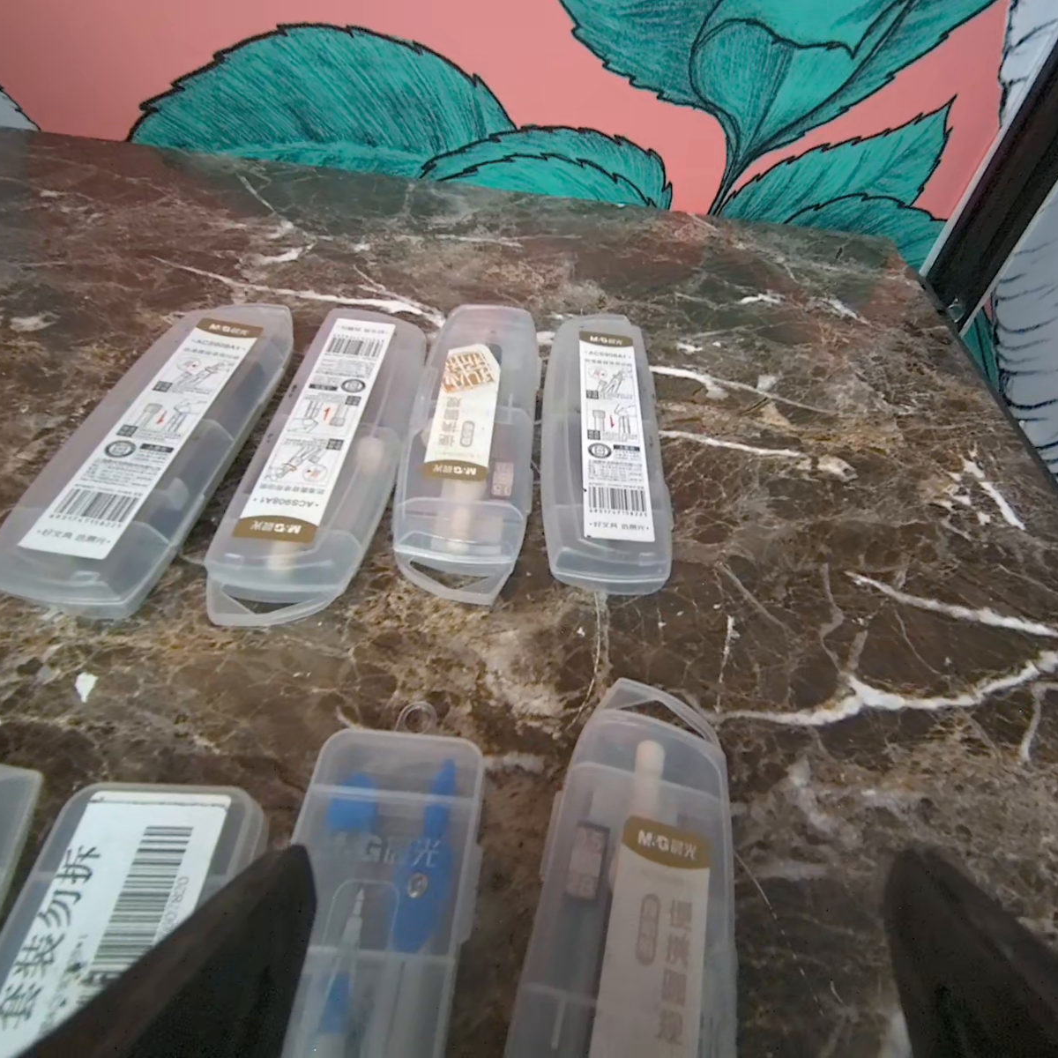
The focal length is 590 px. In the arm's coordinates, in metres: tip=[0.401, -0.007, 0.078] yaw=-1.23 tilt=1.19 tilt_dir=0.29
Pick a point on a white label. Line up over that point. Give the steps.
White label: pixel (122, 894)
Going straight down, the gripper lands at: (567, 949)
Gap right in the picture ≈ -0.097 m
Gap up in the picture ≈ 0.006 m
Picture right, in the arm's axes = (cos(yaw), sin(yaw)) = (cos(-1.23), sin(-1.23)) = (0.334, -0.942)
Picture up, in the arm's axes = (-sin(yaw), cos(yaw)) = (0.942, 0.334)
Move = gap right × picture right + gap up × picture up = -0.097 × (0.334, -0.942) + 0.006 × (0.942, 0.334) = (-0.027, 0.093) m
Goal = tip + move = (0.401, -0.007) + (-0.027, 0.093) = (0.374, 0.086) m
Length of the move = √((-0.027)² + 0.093²) = 0.097 m
Already lined up (within 0.02 m)? 0.097 ≥ 0.02, so no
